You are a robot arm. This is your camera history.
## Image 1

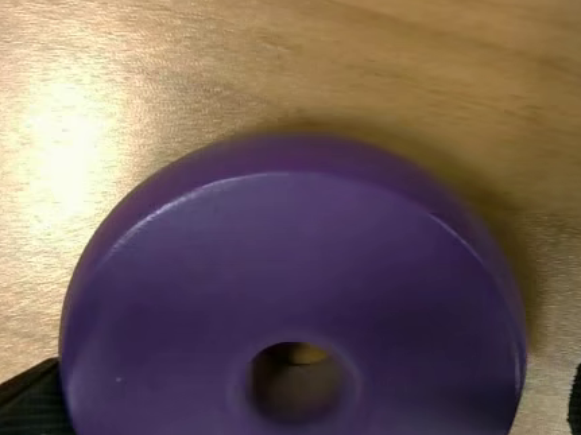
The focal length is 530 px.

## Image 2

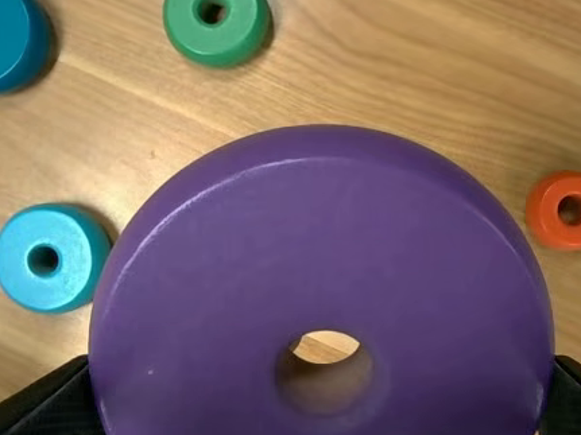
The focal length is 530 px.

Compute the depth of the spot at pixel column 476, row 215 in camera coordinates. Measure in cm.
approximately 7.5 centimetres
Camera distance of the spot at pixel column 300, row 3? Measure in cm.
approximately 29.5 centimetres
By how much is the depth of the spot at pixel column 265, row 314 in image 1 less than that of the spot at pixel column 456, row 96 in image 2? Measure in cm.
21.2 centimetres
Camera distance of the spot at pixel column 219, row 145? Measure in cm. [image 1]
approximately 8.1 centimetres
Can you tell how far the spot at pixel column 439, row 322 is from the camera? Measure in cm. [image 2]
approximately 8.0 centimetres
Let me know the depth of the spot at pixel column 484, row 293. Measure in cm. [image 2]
approximately 7.9 centimetres
